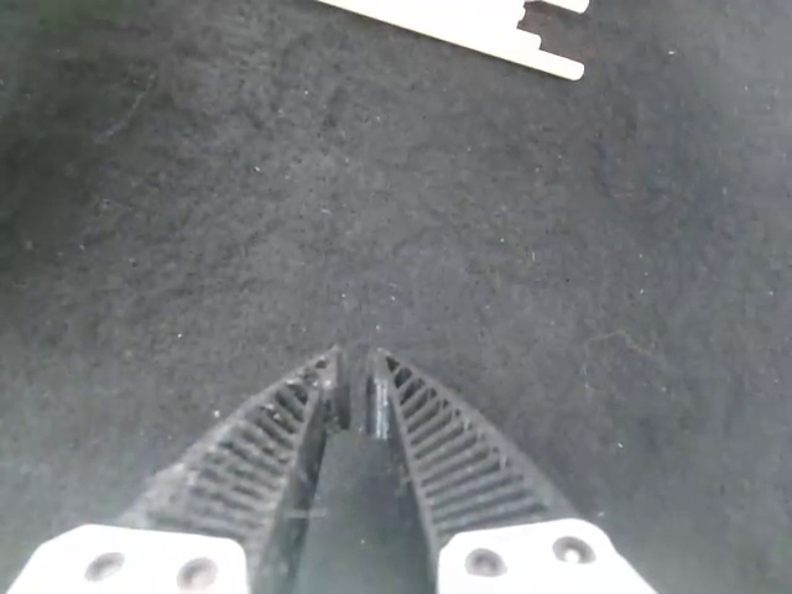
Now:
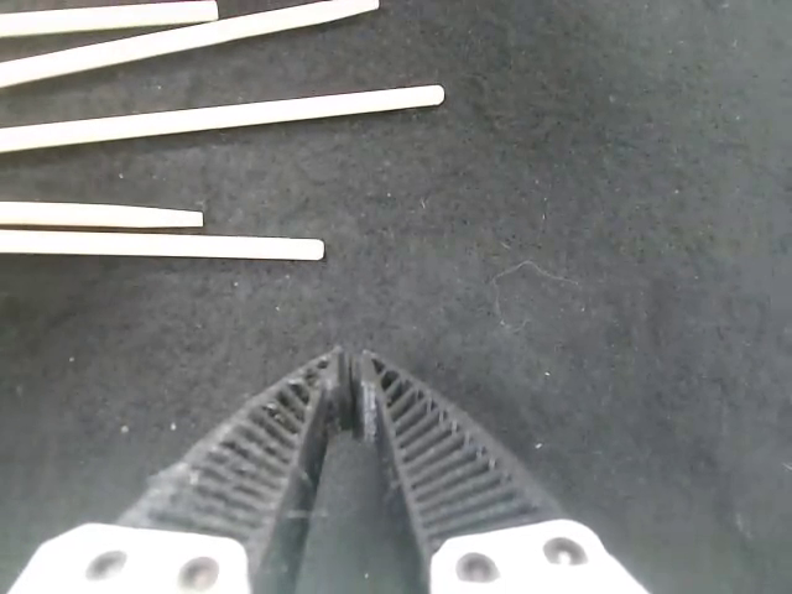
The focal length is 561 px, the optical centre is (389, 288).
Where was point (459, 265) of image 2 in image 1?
[555, 321]
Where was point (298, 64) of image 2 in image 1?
[438, 97]
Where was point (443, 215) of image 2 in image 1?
[548, 270]
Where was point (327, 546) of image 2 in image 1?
[387, 570]
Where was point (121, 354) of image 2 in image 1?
[228, 340]
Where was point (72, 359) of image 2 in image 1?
[181, 335]
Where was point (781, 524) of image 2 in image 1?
out of view
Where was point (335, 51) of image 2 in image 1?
[474, 91]
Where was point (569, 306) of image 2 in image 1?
[652, 383]
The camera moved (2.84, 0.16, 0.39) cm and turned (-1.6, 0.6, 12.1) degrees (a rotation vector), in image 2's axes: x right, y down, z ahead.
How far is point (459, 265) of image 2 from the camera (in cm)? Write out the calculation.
Same point in image 1: (555, 321)
Lens distortion: small
Without the rotation = (555, 321) rotated by (1.6, -0.6, -12.1) degrees = (550, 271)
Disparity in x = 550 - 459 = 91 px
Pixels from centre = 550 - 389 = 161 px
Depth = (focal length * move right - pixels from centre * move ahead) / disparity = (561 * 2.84 - 161 * 0.39) / 91 = (1593.24 - 62.79) / 91 = 1530.45 / 91 = 16.8 cm
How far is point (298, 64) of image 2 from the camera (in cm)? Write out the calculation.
Same point in image 1: (438, 97)
Lens distortion: small
Without the rotation = (438, 97) rotated by (1.6, -0.6, -12.1) degrees = (389, 74)
Disparity in x = 389 - 298 = 91 px
Pixels from centre = 389 - 389 = 0 px
Depth = (focal length * move right - pixels from centre * move ahead) / disparity = (561 * 2.84 - 0 * 0.39) / 91 = (1593.24 - 0) / 91 = 1593.24 / 91 = 17.5 cm
